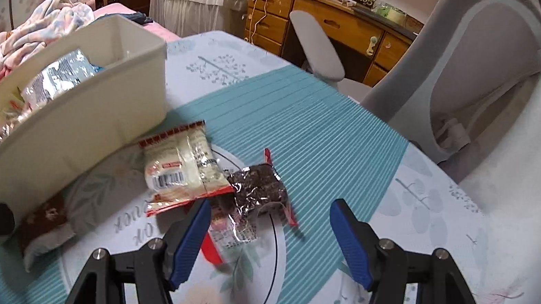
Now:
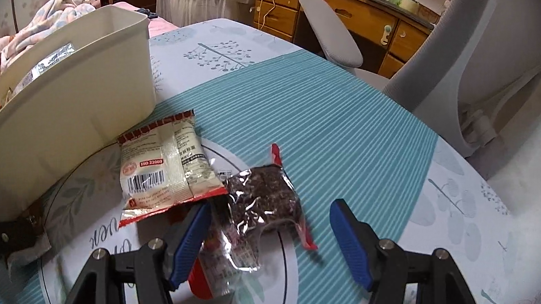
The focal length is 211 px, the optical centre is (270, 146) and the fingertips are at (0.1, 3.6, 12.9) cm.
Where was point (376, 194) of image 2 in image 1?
[348, 189]
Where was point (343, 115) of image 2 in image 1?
[324, 124]
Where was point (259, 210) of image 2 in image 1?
[257, 196]
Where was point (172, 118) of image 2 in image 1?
[186, 127]
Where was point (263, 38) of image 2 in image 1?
[256, 53]
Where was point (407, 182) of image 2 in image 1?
[376, 180]
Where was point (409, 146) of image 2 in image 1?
[380, 151]
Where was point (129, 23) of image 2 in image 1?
[149, 45]
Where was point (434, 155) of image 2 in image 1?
[403, 159]
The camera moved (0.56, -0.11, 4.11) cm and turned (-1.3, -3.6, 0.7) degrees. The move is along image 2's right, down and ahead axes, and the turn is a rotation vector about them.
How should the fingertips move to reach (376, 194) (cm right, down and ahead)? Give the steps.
Same point in image 1: (348, 189)
Lens distortion: too large to triangulate
Depth ≈ 14.0 cm
Right of the camera ≈ 7.9 cm
Down from the camera ≈ 3.6 cm
From the fingertips = (right, down, depth) − fingertips = (7.9, 3.6, 14.0) − (0.1, 3.6, 12.9) = (7.8, 0.0, 1.1) cm
Between the fingers? no
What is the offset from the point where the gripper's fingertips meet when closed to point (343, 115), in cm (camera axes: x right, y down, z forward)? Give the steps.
Same point in image 1: (324, 124)
Lens distortion: small
Without the rotation = (324, 124) rotated by (1.3, 3.6, -0.7) degrees = (338, 118)
Disparity in x = 338 − 343 = -5 px, too small to triangulate
Depth ≈ 19.3 cm
Right of the camera ≈ 7.0 cm
Down from the camera ≈ -2.9 cm
From the fingertips = (right, down, depth) − fingertips = (7.0, -2.9, 19.3) − (0.1, 3.6, 12.9) = (6.9, -6.5, 6.4) cm
Between the fingers? no
